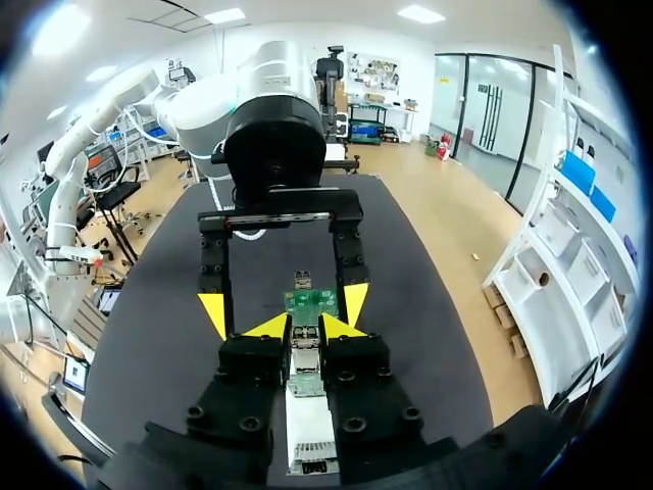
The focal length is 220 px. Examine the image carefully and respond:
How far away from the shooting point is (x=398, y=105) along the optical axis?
3282 mm

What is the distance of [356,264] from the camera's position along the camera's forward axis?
0.15 metres

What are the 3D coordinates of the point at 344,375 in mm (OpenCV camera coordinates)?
(11, 50, 67)

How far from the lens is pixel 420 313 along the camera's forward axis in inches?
12.39

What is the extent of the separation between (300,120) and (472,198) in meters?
2.91

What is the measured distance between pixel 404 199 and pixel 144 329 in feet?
7.31

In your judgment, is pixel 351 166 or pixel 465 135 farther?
pixel 465 135

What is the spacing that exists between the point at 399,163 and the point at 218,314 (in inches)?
124.22

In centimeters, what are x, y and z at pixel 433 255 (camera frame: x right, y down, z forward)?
(90.4, 13.4, 144.2)

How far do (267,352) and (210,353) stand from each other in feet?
0.86

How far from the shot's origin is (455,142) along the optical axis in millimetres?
3127

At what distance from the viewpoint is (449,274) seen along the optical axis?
4.258 feet

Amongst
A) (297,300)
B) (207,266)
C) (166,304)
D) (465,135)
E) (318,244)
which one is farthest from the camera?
(465,135)

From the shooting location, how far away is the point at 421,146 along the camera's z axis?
3.65 m

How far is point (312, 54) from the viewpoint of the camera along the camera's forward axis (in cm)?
246.5

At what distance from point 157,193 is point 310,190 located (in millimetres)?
3058

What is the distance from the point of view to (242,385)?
60 millimetres

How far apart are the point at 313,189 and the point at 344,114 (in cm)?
316.2

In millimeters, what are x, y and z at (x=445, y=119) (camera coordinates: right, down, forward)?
(2623, -2340, 3205)

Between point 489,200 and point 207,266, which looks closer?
point 207,266

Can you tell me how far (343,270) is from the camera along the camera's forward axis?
0.15 m

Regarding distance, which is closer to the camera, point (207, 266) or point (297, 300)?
point (207, 266)

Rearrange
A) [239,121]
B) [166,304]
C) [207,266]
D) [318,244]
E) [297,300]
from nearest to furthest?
[239,121], [207,266], [297,300], [166,304], [318,244]
